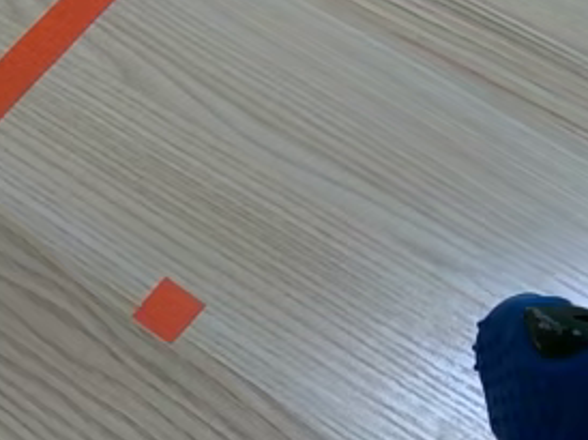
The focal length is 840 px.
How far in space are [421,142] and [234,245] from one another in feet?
0.294

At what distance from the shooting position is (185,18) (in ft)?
1.221

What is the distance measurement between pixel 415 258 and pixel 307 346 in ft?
0.183

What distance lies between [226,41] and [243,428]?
6.61 inches

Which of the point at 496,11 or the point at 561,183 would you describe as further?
the point at 496,11

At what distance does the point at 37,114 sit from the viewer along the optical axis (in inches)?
13.58

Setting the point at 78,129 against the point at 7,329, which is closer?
the point at 7,329

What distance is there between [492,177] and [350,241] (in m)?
0.065

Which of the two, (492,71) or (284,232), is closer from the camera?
(284,232)

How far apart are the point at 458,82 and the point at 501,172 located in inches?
1.78

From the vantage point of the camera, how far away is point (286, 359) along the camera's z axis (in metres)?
0.307

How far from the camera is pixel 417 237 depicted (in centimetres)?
33.3

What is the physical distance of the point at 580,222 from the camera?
342mm

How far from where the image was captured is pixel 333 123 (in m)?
0.354

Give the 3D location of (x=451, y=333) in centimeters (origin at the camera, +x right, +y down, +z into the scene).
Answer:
(5.8, 4.3, 31.6)

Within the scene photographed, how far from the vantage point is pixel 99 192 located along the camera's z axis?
0.331 meters

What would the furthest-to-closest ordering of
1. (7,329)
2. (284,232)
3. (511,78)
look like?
(511,78)
(284,232)
(7,329)

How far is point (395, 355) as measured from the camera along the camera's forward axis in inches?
12.24

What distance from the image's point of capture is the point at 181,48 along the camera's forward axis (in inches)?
14.37

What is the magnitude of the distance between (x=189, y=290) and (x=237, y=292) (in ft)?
0.059

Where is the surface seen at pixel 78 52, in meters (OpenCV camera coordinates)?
(-0.092, -0.071, 0.360)

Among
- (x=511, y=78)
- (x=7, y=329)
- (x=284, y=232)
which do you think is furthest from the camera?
(x=511, y=78)

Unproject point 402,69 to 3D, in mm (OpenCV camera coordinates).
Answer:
(45, -63, 369)
